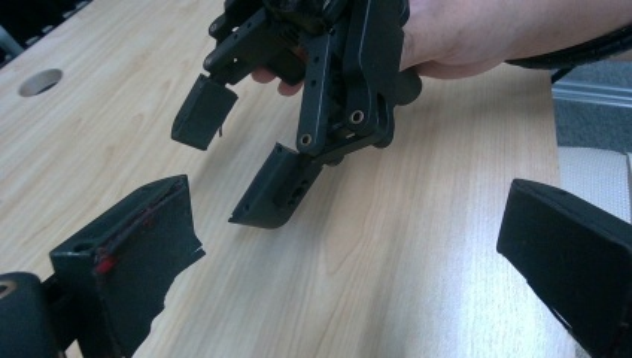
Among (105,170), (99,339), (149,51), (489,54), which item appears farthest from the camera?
(149,51)

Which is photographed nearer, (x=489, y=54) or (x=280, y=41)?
(x=280, y=41)

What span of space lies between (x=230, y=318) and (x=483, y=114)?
0.23m

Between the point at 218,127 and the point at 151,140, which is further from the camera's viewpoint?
the point at 151,140

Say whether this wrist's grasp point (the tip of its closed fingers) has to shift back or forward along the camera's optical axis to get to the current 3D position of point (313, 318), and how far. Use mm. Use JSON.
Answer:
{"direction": "forward", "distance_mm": 68}

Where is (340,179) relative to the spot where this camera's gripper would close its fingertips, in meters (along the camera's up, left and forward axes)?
(0.007, -0.008, 0.120)

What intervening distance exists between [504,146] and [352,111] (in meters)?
0.16

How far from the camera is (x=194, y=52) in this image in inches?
14.20

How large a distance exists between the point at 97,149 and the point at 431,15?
0.29m

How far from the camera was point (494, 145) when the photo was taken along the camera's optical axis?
0.766 feet

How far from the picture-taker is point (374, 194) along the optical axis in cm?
22.3

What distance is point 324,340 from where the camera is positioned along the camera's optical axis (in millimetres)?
174

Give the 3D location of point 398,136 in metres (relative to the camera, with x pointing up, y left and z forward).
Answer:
(0.033, -0.064, 0.250)

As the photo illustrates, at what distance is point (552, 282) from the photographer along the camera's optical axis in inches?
2.94

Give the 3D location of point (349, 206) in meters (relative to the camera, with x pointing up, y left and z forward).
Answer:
(-0.018, -0.023, 0.220)

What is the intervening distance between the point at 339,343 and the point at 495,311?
0.09 m

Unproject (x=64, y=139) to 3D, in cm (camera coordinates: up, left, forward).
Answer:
(3.8, 23.8, 30.4)

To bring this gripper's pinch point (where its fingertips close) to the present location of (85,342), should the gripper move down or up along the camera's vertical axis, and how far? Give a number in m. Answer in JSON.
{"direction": "down", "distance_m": 0.023}

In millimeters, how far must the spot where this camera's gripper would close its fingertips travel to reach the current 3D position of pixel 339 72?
51

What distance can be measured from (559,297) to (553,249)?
0.01 m

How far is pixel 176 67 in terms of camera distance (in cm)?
34.8

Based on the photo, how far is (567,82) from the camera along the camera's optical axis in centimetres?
109.0

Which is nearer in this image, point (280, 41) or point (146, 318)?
point (146, 318)

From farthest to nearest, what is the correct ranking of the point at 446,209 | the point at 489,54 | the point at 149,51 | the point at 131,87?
1. the point at 149,51
2. the point at 131,87
3. the point at 446,209
4. the point at 489,54

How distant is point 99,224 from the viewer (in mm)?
64

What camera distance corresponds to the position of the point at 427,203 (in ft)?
0.70

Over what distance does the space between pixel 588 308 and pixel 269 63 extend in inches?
6.75
